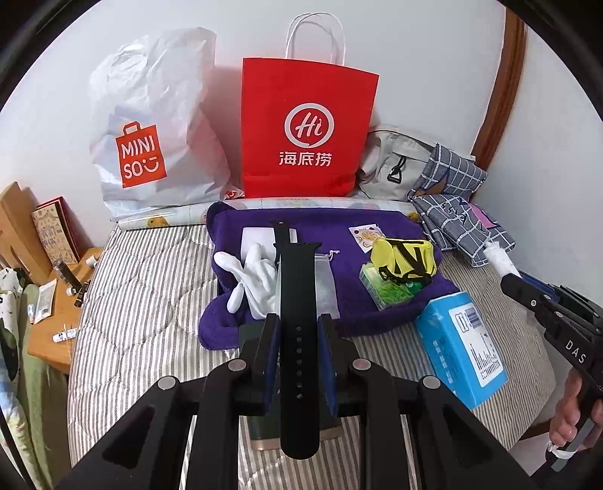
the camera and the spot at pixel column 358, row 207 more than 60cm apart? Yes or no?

no

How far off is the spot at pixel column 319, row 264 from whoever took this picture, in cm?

32.8

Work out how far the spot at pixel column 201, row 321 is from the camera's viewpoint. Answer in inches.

9.4

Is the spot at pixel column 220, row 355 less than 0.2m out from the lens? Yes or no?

no

